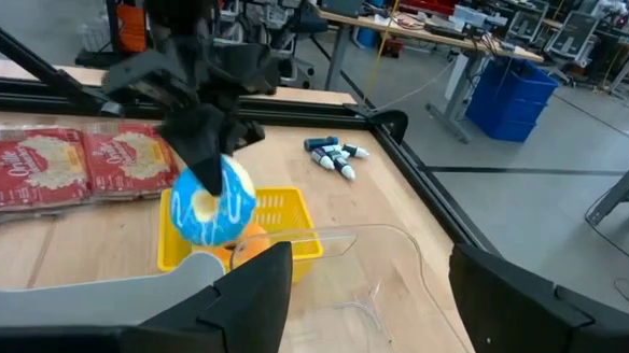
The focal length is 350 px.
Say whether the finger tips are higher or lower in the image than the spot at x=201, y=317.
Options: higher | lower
higher
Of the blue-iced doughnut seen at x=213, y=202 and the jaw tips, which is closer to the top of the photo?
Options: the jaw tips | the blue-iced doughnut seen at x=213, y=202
the blue-iced doughnut seen at x=213, y=202
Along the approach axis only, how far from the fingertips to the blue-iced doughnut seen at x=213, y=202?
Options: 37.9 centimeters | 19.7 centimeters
19.7 centimeters
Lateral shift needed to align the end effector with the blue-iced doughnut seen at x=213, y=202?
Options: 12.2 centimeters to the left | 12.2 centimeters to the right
12.2 centimeters to the left
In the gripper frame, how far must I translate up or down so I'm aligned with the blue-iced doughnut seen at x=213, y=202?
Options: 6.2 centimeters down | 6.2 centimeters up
6.2 centimeters down
